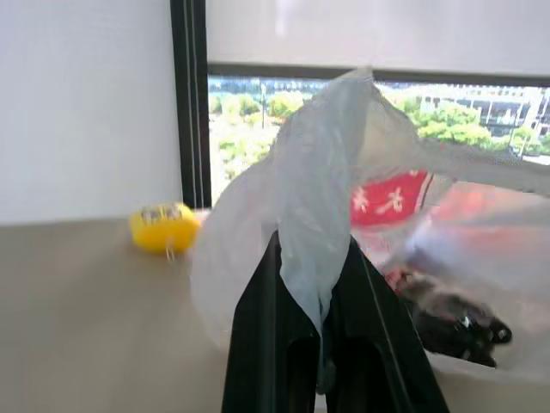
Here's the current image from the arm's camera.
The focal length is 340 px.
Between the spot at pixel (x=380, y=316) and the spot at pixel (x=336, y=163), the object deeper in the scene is the spot at pixel (x=336, y=163).
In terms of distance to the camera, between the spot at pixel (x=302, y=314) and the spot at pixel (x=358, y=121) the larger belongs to the spot at pixel (x=358, y=121).
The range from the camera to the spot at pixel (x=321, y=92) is 0.110 meters.
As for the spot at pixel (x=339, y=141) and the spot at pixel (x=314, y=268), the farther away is the spot at pixel (x=339, y=141).
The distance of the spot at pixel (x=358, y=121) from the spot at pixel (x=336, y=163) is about 0.021 meters.
